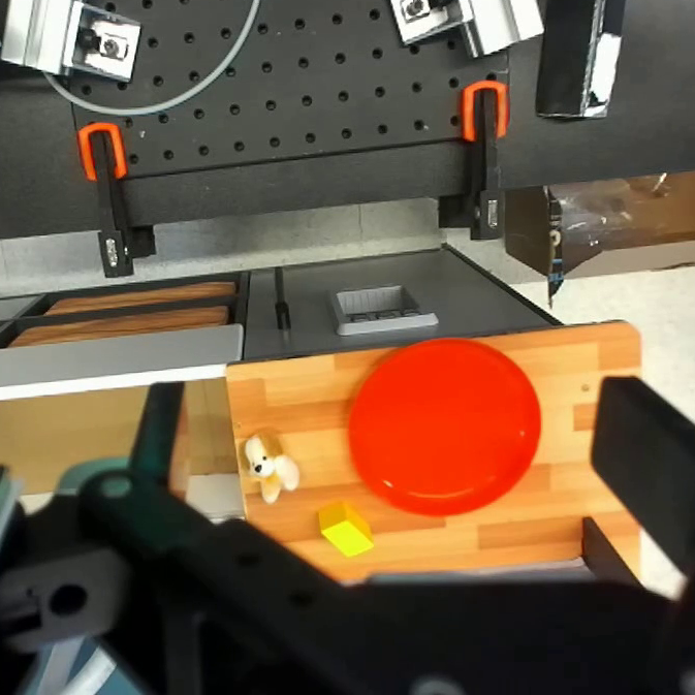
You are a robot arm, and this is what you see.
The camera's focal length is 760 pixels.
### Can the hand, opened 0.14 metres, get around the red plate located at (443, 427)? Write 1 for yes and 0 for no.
0

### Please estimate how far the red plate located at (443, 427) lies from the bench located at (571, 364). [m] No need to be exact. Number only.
0.13

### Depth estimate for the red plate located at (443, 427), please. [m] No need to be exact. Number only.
0.72

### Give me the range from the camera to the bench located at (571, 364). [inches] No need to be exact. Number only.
28

